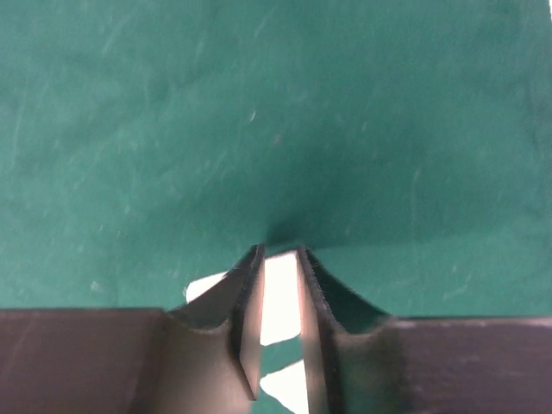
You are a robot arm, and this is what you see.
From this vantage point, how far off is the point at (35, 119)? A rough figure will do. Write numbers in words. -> thirteen centimetres
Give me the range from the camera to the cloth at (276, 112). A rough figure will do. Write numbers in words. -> thirteen centimetres
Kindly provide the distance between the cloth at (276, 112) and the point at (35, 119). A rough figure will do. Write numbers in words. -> ten centimetres
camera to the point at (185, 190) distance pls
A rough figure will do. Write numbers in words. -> fourteen centimetres
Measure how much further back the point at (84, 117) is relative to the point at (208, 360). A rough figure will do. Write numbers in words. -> eight centimetres
